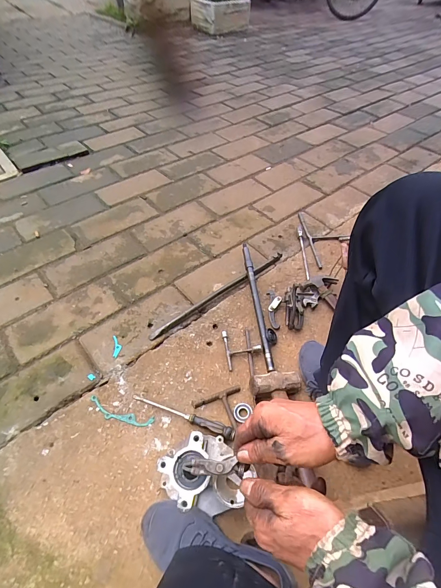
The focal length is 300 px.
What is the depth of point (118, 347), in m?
0.73
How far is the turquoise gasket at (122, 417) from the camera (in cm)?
63.9
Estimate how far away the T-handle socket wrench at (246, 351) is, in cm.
73.8
